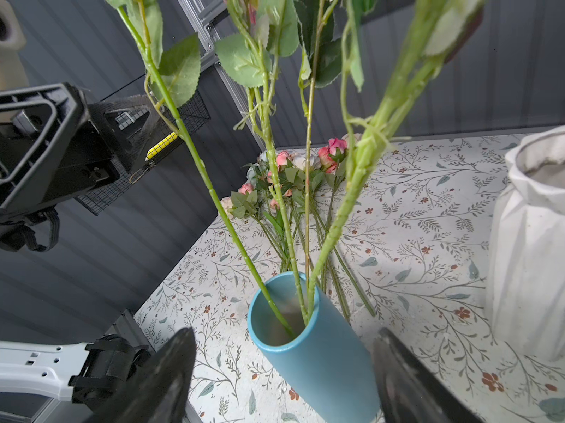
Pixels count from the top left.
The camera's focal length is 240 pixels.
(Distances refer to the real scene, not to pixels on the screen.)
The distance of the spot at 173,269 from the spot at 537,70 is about 95.2 centimetres.
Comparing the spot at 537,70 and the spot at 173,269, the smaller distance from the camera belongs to the spot at 537,70.
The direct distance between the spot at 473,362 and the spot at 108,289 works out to 82.4 centimetres.
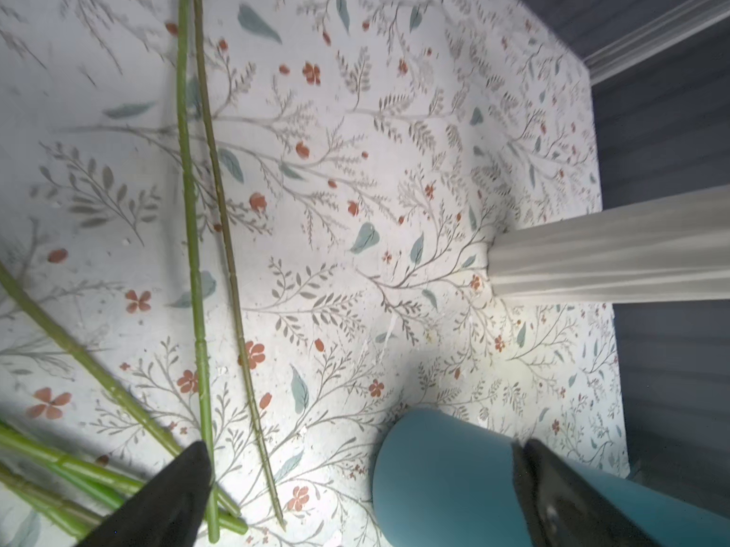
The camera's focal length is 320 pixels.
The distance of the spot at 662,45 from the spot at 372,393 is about 78.7 centimetres.
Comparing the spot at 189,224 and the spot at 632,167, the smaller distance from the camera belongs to the spot at 189,224.
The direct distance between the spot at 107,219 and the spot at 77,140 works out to 3.9 centimetres.
